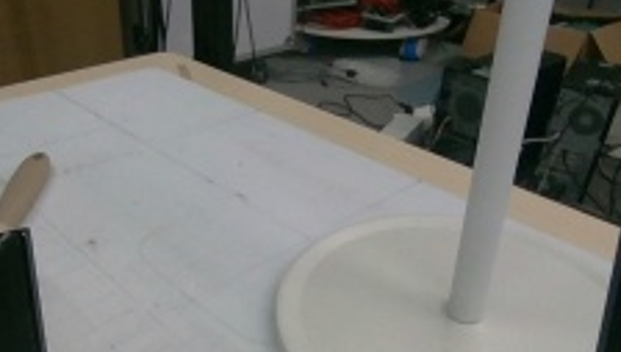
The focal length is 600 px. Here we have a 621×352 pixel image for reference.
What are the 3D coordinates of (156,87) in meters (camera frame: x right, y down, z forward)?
(-0.175, -0.100, 0.679)

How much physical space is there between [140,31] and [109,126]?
1.778 meters

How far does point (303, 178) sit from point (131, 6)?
6.373 feet

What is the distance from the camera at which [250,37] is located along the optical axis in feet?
9.305

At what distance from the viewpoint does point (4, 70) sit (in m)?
1.925

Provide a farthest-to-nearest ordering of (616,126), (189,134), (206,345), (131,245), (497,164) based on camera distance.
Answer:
(616,126), (189,134), (131,245), (206,345), (497,164)

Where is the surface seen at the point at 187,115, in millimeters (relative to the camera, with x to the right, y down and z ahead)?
(-126, -61, 609)

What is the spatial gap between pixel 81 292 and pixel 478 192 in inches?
9.12

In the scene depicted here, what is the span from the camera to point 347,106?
2498 millimetres

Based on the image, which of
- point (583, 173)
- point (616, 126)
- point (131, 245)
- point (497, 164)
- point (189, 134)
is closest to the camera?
point (497, 164)

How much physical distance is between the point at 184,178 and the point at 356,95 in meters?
2.170

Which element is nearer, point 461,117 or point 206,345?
point 206,345

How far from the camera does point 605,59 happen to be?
2.452 metres

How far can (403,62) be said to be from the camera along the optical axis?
3047mm

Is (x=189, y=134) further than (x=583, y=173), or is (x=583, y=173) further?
(x=583, y=173)

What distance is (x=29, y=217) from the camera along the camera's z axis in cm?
42.2

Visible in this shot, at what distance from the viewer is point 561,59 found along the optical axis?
72.39 inches

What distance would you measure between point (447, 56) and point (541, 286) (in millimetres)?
2924

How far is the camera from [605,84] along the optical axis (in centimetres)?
172.5

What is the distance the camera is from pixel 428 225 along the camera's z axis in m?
0.415

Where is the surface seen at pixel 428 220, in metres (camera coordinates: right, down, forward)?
(0.079, 0.031, 0.420)

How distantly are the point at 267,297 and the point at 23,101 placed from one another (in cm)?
42.2

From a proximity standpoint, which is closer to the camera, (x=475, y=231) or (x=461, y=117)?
(x=475, y=231)
